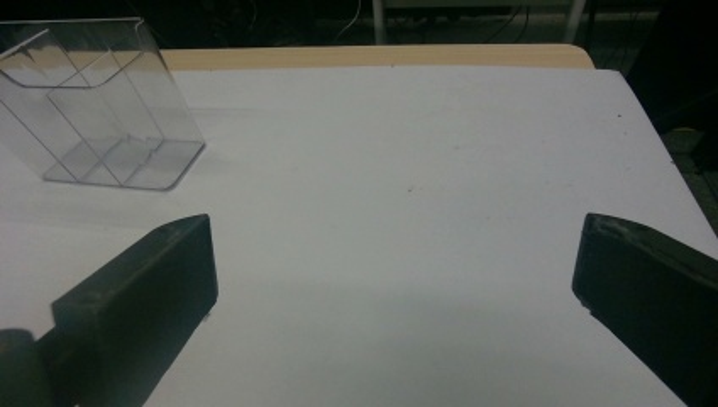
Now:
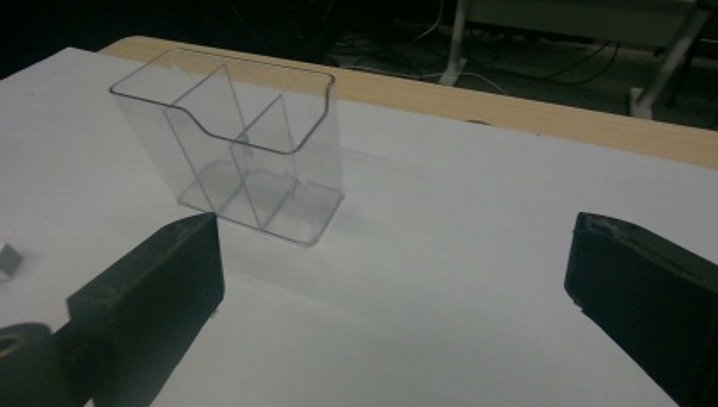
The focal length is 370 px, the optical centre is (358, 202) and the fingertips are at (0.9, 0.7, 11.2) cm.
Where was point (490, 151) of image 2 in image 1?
[346, 87]
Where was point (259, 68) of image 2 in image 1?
[84, 28]
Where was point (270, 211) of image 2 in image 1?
[131, 170]
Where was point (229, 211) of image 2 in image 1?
[92, 177]
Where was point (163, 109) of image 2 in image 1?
out of view
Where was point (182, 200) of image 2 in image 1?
[46, 178]
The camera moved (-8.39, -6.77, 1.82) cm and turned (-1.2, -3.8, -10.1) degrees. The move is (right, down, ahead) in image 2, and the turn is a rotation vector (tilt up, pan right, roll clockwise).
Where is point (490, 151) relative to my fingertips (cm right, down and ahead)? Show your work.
In image 1: (346, 87)
Lens distortion: small
Corrected for the turn = (346, 87) rotated by (1.2, 3.8, 10.1) degrees = (392, 80)
Shift in x = 392 − 490 = -98 px
Pixels from centre = 392 − 358 = 34 px
Depth = (focal length × move right − pixels from centre × move ahead) ÷ shift = (370 × (-8.39) − 34 × 1.82) ÷ (-98) = (-3104.3 − 61.88) ÷ (-98) = -3166.18 ÷ (-98) = 32.3 cm
Right of the camera = (x − centre x) × depth ÷ focal length = (490 − 358) × 32.3 ÷ 370 = 11.5 cm
Down from the camera = (y − centre y) × depth ÷ focal length = (151 − 202) × 32.3 ÷ 370 = -4.5 cm
Offset = (right, down, depth) − fingertips = (11.5, -4.5, 32.3) − (0.9, 0.7, 11.2) = (10.6, -5.2, 21.1) cm
If I closed now, would that point be between the fingertips? no
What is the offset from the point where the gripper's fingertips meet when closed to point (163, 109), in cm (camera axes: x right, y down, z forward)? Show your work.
In image 1: out of view, so can't triangulate
Estimated depth ≈ 21.4 cm
Right of the camera ≈ -11.4 cm
Down from the camera ≈ -5.5 cm
Offset = (right, down, depth) − fingertips = (-11.4, -5.5, 21.4) − (0.9, 0.7, 11.2) = (-12.3, -6.2, 10.2) cm
If I closed now, would that point be between the fingertips? no
